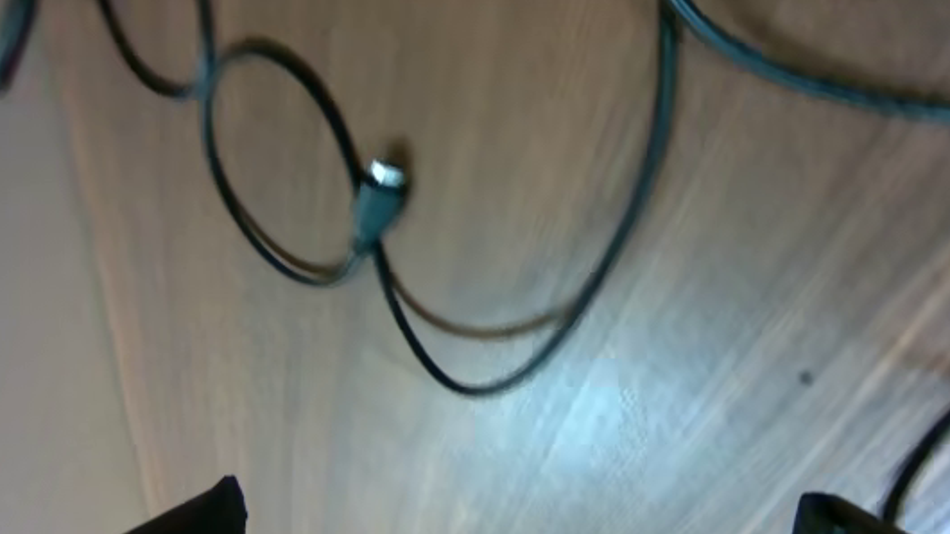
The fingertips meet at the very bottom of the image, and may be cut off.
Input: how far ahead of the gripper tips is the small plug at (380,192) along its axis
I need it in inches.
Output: 7.6
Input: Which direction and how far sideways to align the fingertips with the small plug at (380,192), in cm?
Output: 6.8 left
